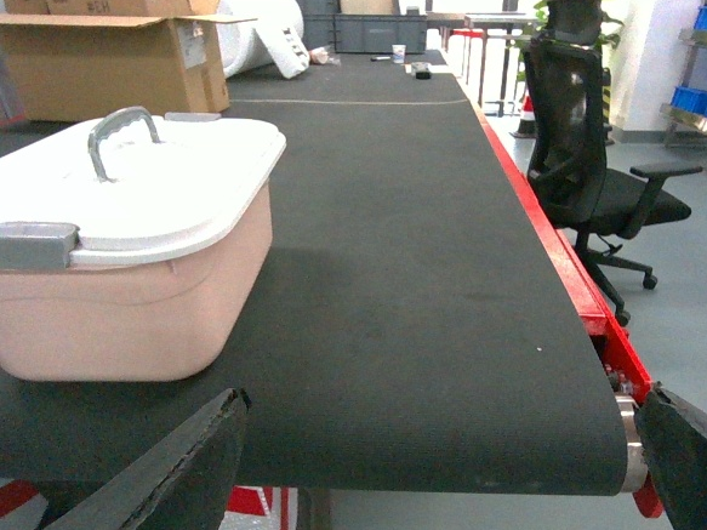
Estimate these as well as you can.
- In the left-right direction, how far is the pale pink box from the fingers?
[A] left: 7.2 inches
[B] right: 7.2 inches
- A
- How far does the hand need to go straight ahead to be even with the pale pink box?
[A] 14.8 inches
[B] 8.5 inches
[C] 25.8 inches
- B
